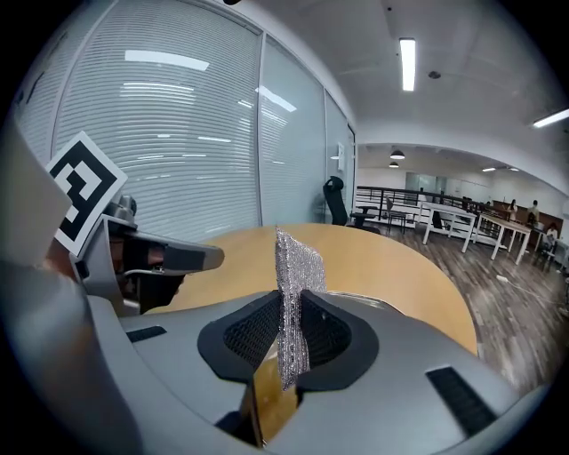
depth order the surface at (x=222, y=231) vs the surface at (x=337, y=311) - farther = surface at (x=222, y=231)
closer to camera (the surface at (x=325, y=210) vs the surface at (x=196, y=134)) = surface at (x=196, y=134)
estimated depth of the surface at (x=403, y=216) (m) = 2.430
measured distance the surface at (x=196, y=134) to the surface at (x=409, y=272) (m) = 0.954
farther of the surface at (x=311, y=221) and the surface at (x=409, y=272) = surface at (x=311, y=221)
